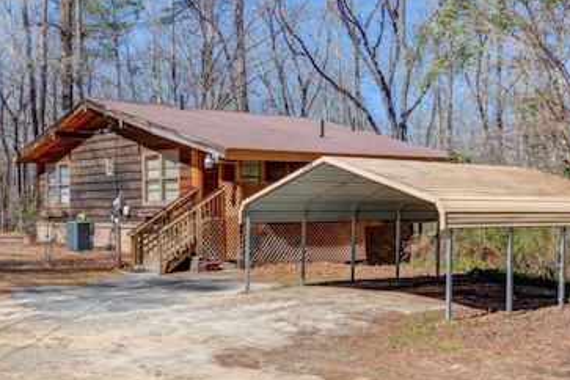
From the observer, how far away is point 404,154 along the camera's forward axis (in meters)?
18.5

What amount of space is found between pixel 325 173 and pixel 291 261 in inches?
221

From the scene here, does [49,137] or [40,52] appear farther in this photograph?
[40,52]

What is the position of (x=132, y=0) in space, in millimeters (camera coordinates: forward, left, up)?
(31639, 6841, 8491)

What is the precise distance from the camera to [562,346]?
23.4 feet

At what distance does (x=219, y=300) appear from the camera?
10.7 meters

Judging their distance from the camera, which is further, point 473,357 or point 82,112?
point 82,112

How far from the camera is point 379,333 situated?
819 centimetres

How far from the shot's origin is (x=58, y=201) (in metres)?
20.8

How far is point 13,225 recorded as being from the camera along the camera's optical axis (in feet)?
92.9

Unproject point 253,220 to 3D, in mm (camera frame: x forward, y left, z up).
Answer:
(11698, 522, -506)

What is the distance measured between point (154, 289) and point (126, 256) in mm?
5688

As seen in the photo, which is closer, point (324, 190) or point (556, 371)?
point (556, 371)

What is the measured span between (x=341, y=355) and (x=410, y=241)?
35.9ft

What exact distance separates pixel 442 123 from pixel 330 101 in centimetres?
832

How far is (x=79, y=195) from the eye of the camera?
19.6m

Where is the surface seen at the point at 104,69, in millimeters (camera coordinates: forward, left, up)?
(38487, 9882, 6569)

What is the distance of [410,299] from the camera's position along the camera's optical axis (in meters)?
11.0

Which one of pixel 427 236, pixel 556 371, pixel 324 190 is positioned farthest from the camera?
pixel 427 236

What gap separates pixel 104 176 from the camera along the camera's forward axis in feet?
61.0

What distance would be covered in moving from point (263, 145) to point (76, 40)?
1907 centimetres

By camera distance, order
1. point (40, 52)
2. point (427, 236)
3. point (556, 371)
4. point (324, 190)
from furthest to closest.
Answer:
point (40, 52)
point (427, 236)
point (324, 190)
point (556, 371)

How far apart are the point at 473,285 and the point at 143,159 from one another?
8384mm
